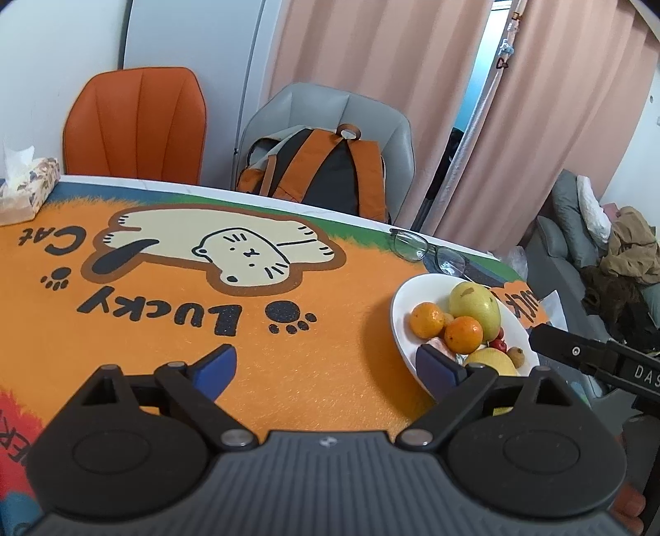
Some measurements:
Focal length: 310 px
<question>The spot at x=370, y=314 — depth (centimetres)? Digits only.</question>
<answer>35.1</answer>
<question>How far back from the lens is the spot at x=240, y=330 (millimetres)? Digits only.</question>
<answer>288</answer>
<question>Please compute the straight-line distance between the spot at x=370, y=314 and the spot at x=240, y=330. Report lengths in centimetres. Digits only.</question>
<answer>14.9</answer>
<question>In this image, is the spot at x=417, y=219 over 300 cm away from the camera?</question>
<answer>Nope.</answer>
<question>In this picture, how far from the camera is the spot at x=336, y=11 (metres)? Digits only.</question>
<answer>0.994</answer>
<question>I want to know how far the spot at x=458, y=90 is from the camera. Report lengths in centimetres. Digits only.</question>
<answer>123.7</answer>
